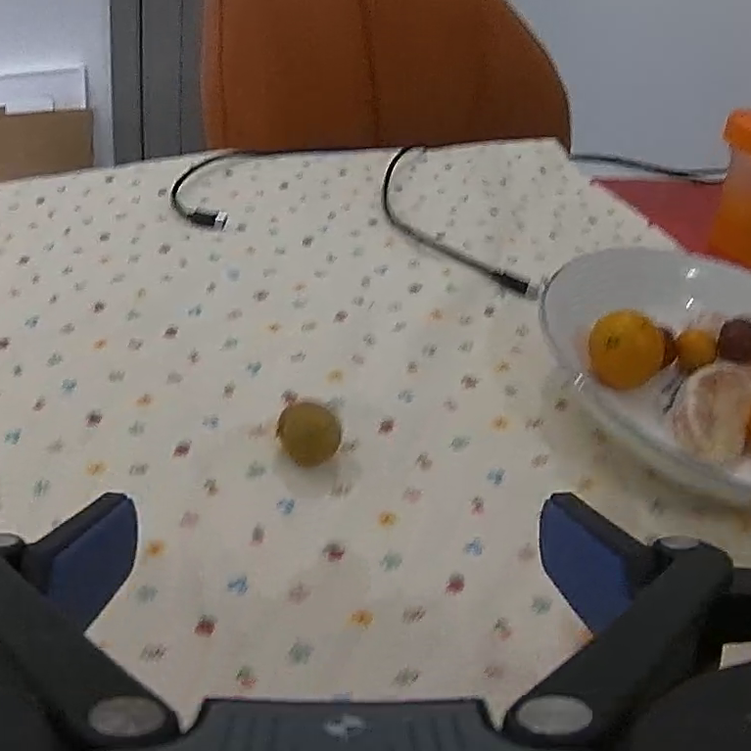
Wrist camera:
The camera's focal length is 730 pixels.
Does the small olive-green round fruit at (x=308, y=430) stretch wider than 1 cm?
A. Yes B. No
A
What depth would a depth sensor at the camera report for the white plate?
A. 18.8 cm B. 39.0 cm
B
